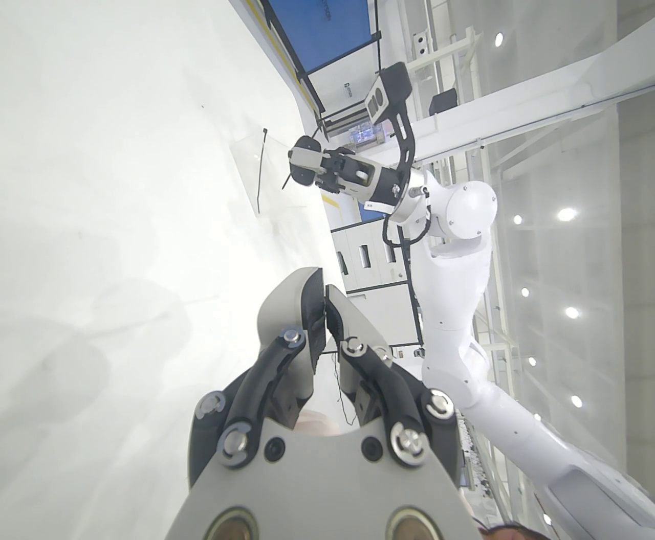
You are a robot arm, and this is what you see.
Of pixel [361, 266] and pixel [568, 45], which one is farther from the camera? Pixel [568, 45]
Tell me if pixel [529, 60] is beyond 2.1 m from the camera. Yes
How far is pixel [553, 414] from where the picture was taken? Around 3.92 m
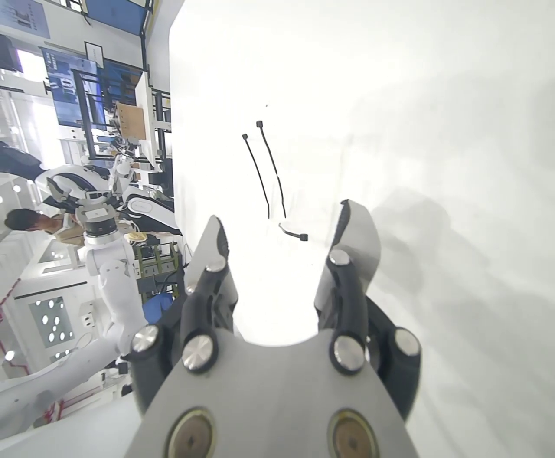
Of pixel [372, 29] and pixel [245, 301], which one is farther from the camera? Pixel [245, 301]
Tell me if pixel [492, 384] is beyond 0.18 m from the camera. No
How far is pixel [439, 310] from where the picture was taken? Around 0.11 m
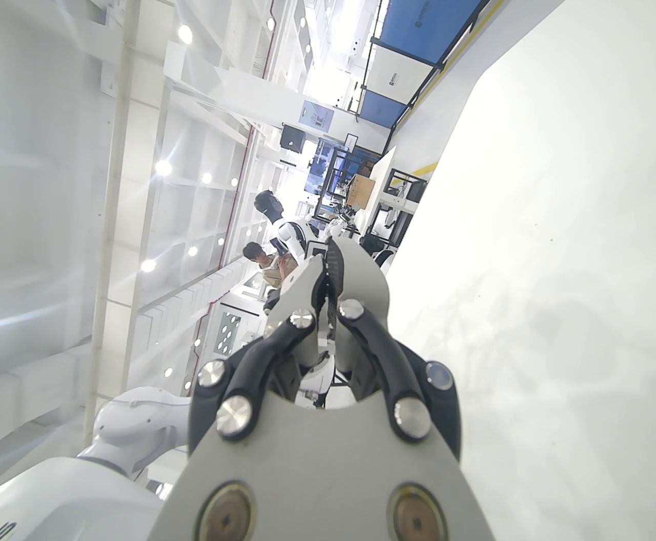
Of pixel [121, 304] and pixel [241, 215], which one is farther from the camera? Pixel [241, 215]
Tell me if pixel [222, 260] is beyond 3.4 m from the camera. Yes
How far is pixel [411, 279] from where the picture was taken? Around 0.48 m
